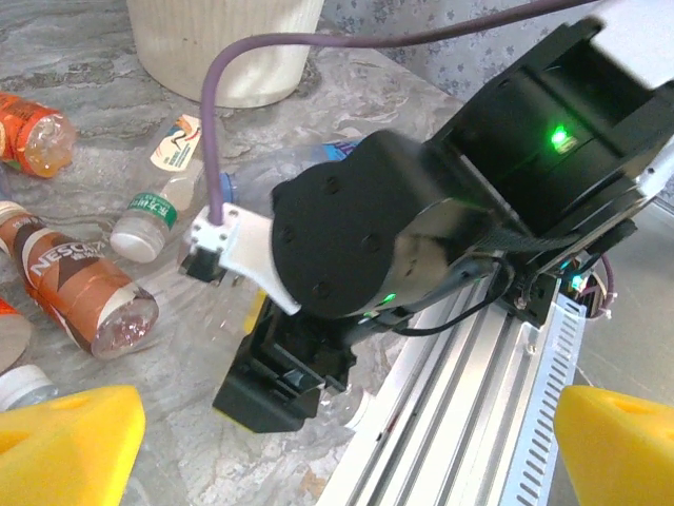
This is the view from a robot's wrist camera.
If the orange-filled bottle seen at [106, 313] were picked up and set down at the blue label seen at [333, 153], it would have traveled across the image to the right.
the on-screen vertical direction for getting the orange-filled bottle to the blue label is up
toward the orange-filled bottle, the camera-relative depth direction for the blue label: closer
